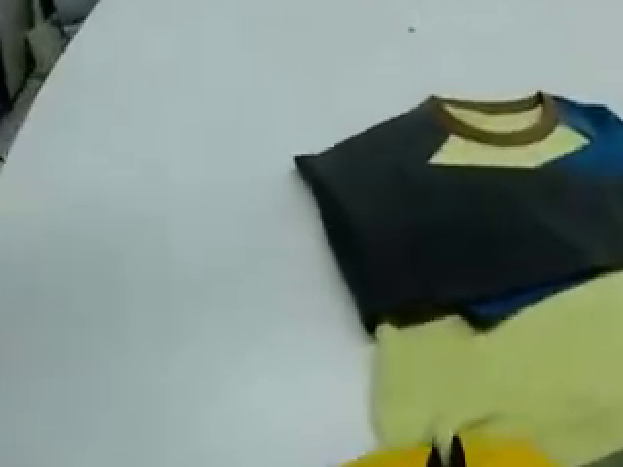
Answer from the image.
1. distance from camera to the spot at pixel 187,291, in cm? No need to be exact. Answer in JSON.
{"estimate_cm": 28}
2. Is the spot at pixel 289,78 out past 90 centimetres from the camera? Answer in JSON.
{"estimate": false}
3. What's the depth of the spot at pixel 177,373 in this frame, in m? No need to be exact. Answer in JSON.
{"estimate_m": 0.25}
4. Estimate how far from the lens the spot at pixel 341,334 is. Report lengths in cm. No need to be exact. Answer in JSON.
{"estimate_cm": 25}
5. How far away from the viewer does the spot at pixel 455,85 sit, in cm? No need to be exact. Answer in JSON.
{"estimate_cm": 40}
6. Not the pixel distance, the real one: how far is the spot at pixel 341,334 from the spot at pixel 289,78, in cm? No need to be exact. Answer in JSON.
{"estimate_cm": 27}
